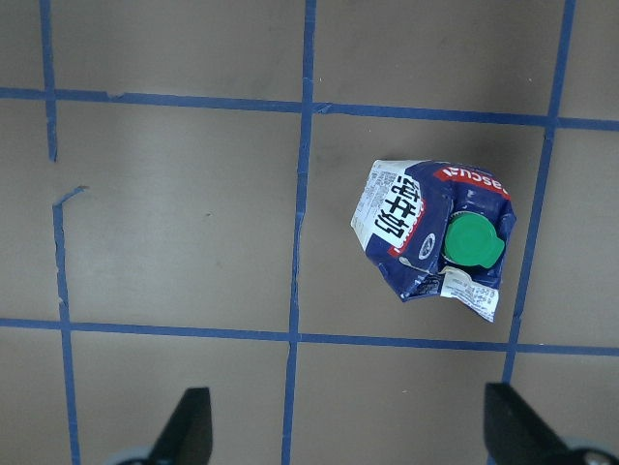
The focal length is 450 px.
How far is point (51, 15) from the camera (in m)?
0.408
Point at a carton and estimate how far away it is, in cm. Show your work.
Pixel: (424, 228)
Opposite edges: (416, 297), (447, 162)
Size in pixels = √((447 - 416)² + (297 - 162)²) = 139 px
Real size ≈ 9.0 cm
Depth = focal length · real size / size in pixels = 450 · 9.0 / 139 = 29.1 cm
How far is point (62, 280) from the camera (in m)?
0.466
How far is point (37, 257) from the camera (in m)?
0.461
